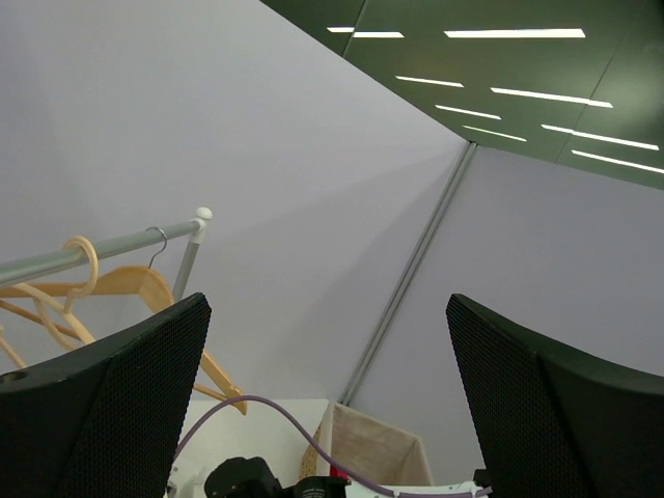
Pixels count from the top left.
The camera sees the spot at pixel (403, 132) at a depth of 1063 mm.
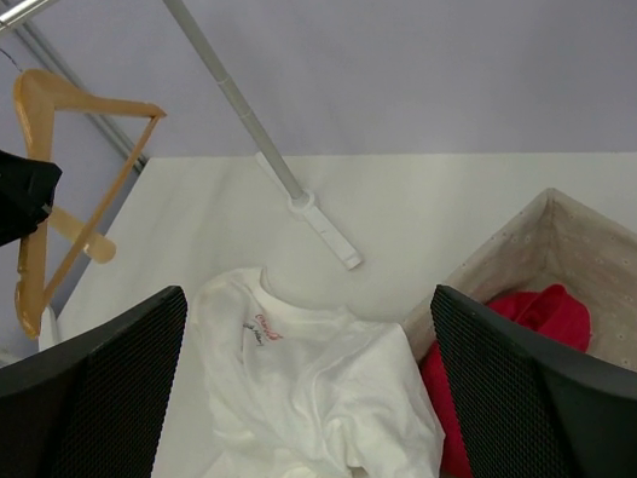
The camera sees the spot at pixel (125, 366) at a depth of 103 mm.
